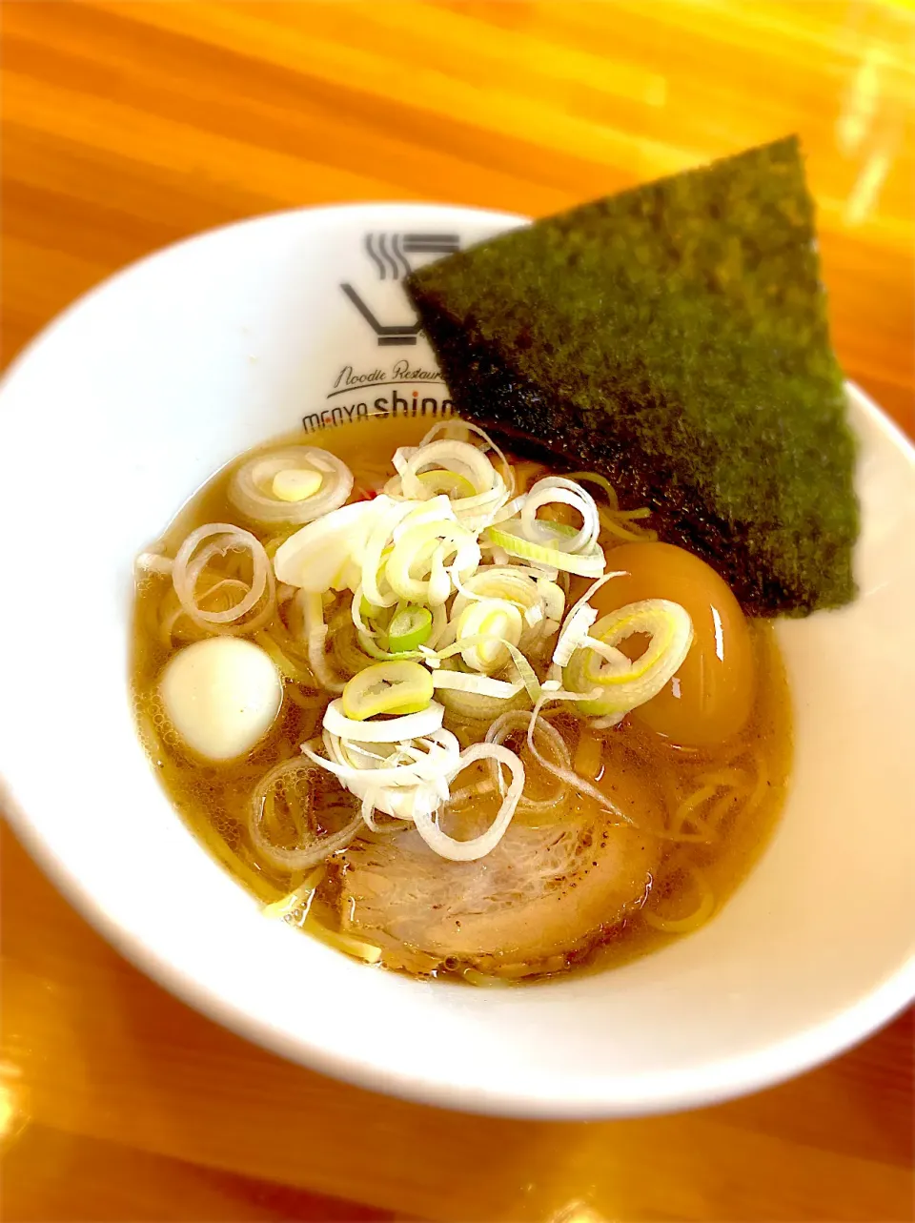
gripper opening for the marinated soft-boiled egg @ column 710, row 653: 3 centimeters.
gripper opening for the toasted nori edge @ column 672, row 364: 9 centimeters.
gripper opening for the white boiled egg @ column 221, row 696: 3 centimeters.
gripper opening for the sliced green onion @ column 624, row 672: 2 centimeters.
object length the marinated soft-boiled egg @ column 710, row 653: 5 centimeters.
the sliced green onion @ column 624, row 672 actual length: 3 centimeters.
